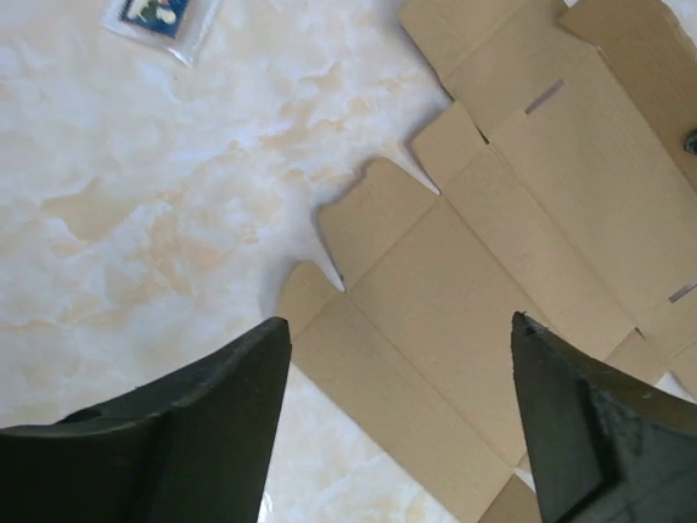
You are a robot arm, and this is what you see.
> Which side, left or right, should the arm veer to avoid clipping the small plastic packet near [166, 11]?
Right.
> For a narrow frame that holds only half the photo, left or right, which half should go in so the part of the cardboard near [577, 218] is excluded?
Left.
> If the right half of the photo were blacked out, could you still see the part of the cardboard near [577, 218]?
No.
